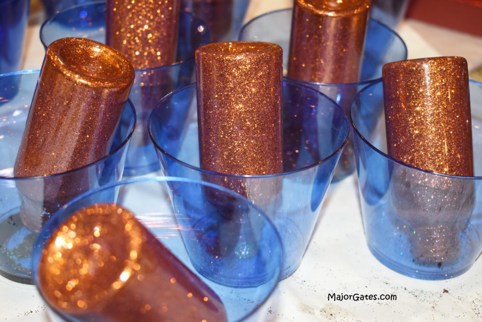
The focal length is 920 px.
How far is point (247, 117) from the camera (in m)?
0.40
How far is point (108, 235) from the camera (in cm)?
33.2
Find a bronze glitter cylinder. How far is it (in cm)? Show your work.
Location: (430, 149)
Opposite edges: (424, 58), (437, 265)
Size in the image = √((437 - 424)² + (265 - 58)²) = 207 px
Physical size ≈ 9.5 cm
Distance from the camera = focal length · physical size / size in the image = 920 · 9.5 / 207 = 42.2 cm
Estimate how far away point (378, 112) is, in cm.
45.8
